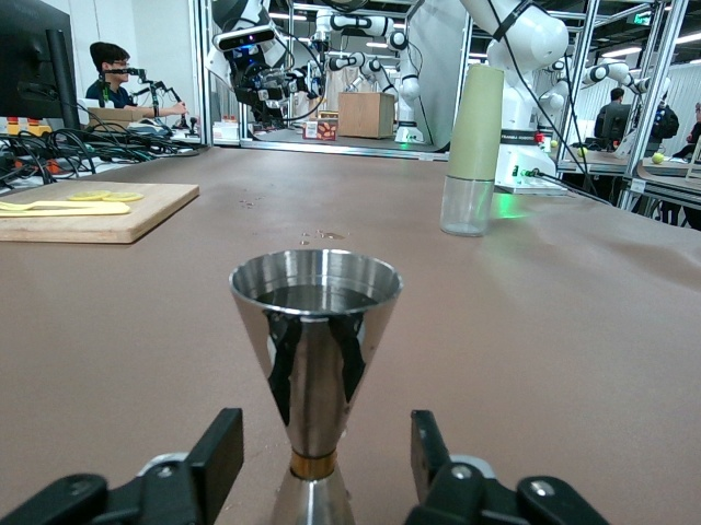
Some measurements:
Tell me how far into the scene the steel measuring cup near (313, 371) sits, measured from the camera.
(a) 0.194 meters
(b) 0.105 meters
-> b
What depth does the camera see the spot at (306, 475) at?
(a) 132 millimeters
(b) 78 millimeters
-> a
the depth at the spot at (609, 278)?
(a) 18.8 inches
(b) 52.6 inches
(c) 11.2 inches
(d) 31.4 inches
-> a
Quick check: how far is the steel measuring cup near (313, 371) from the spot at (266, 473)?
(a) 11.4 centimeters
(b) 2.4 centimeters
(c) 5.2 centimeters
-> a
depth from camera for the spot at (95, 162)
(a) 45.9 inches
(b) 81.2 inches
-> a
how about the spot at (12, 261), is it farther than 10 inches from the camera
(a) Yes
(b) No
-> a
